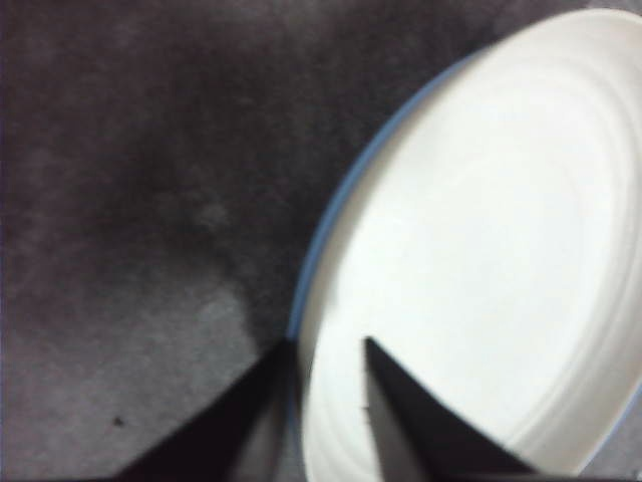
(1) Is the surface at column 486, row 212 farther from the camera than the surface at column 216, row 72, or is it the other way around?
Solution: the surface at column 486, row 212
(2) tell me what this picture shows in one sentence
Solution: a white plate with a blue outer edge sits on a dark mottled surface, with the blurry black fingers of a gripper on either side of its rim.
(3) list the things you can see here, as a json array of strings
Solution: ["white plate with a blue outer edge", "dark mottled surface", "black gripper fingers"]
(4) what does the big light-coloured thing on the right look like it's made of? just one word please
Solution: plastic
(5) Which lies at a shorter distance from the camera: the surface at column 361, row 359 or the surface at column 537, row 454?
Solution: the surface at column 361, row 359
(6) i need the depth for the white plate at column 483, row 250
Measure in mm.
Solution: roughly 174 millimeters
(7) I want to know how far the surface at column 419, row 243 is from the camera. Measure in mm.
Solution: roughly 156 millimeters
